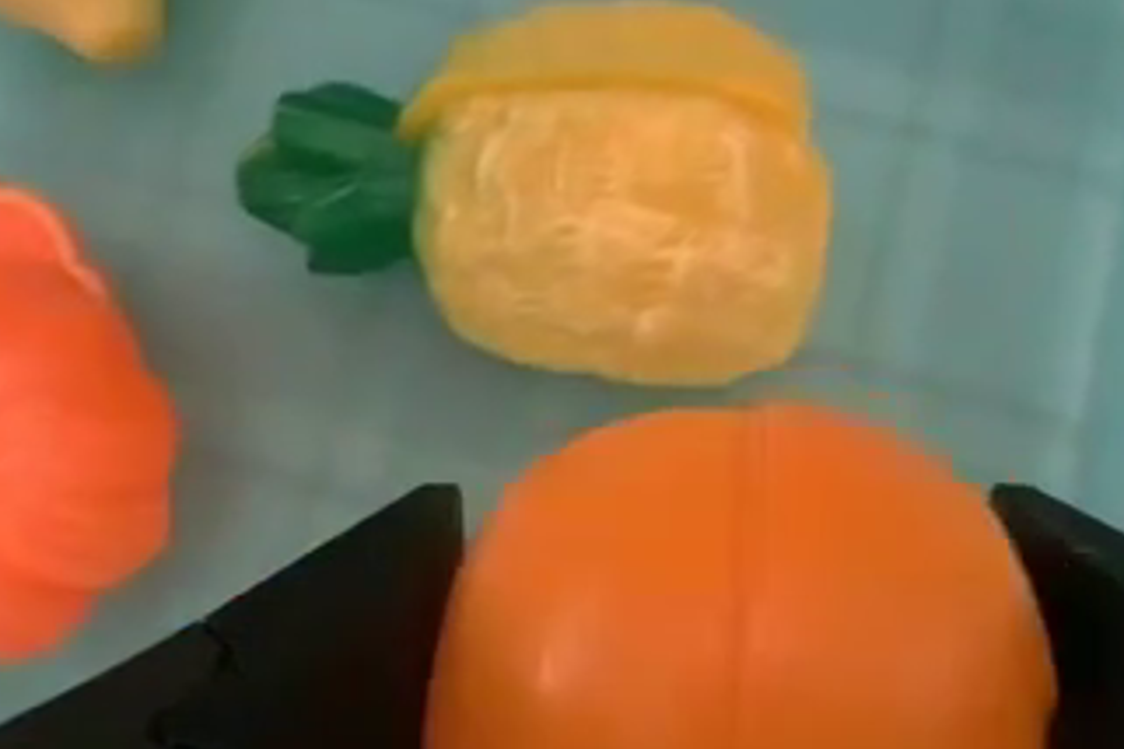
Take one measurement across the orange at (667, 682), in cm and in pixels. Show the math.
True size ≈ 4.5 cm
Edges: (435, 682), (1052, 682)
Size in the image = 1052 - 435 = 617 px
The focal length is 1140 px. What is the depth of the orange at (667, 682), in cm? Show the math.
Distance = focal length × true size / size in the image = 1140 × 4.5 / 617 = 8.3 cm
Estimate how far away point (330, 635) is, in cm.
7.3
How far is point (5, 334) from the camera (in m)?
0.129
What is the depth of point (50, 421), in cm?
12.7
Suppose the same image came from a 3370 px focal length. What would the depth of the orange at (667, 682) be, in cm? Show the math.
Distance = focal length × true size / size in the image = 3370 × 4.5 / 617 = 24.6 cm
